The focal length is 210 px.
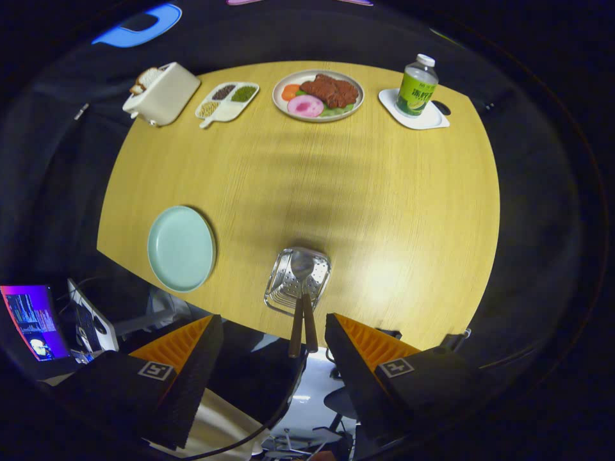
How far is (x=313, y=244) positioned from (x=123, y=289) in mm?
1464

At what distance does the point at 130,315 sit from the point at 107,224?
1.118 m

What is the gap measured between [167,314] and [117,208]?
3.671 ft

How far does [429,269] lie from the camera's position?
0.330 meters

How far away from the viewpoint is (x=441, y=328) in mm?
313

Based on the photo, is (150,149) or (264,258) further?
(150,149)

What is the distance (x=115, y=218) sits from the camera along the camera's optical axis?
0.455 meters

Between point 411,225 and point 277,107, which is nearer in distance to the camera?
point 411,225

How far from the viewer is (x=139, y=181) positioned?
457 millimetres

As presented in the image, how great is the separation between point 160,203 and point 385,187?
1.703 feet

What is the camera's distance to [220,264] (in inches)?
15.67

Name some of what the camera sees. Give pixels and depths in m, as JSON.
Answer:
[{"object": "desk", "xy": [405, 192], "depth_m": 0.350}, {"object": "bare pale-green plate", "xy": [181, 248], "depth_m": 0.411}, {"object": "counter", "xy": [373, 192], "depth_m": 0.360}]

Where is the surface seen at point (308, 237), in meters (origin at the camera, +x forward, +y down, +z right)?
(0.373, 0.015, 0.002)

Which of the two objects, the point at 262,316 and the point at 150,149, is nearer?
the point at 262,316

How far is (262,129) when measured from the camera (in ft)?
1.364

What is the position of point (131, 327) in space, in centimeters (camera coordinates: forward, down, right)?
(80.5, 68.5, -104.7)

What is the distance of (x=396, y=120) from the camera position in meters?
0.364

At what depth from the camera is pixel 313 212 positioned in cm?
37.6
